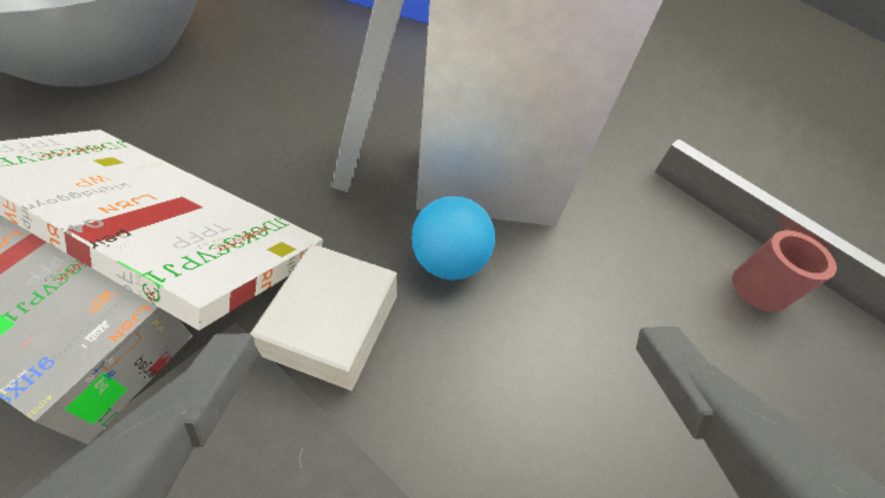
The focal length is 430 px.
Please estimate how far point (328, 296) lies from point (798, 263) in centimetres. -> 25.1 centimeters
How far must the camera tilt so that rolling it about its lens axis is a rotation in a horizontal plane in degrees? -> 37 degrees
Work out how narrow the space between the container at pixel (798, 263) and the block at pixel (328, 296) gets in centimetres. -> 19.3 centimeters
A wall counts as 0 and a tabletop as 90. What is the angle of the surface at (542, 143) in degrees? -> 0 degrees
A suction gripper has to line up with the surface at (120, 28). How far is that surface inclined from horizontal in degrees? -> 61 degrees
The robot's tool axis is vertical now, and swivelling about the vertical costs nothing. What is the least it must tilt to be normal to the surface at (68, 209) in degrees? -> 26 degrees
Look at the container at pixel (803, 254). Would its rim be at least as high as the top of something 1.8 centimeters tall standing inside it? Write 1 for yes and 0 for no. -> 1
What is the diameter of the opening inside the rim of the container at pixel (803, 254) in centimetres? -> 2.4 centimeters
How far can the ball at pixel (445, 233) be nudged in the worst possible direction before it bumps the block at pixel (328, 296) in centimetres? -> 1.6 centimeters
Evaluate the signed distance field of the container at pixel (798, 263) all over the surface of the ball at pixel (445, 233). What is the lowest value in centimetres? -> 14.3 centimeters
